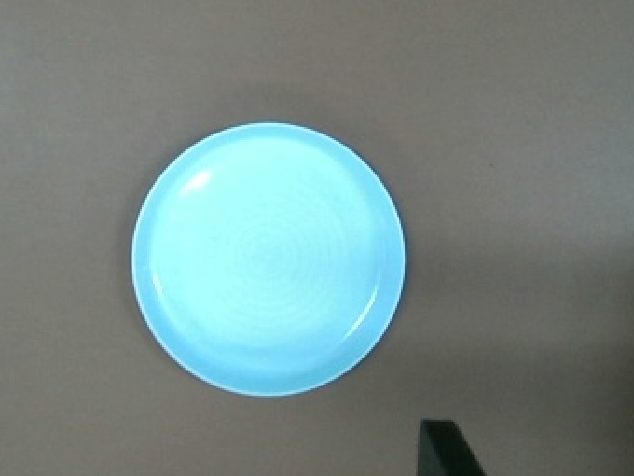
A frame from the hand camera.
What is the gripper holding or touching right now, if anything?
Nothing that can be seen

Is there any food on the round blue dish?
No, it's empty.

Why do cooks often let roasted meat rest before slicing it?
Resting helps the meat hold on to its juices when it is cut.

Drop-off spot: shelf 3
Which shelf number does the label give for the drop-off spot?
Shelf 3

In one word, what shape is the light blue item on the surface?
Round

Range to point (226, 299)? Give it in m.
~0.504 m.

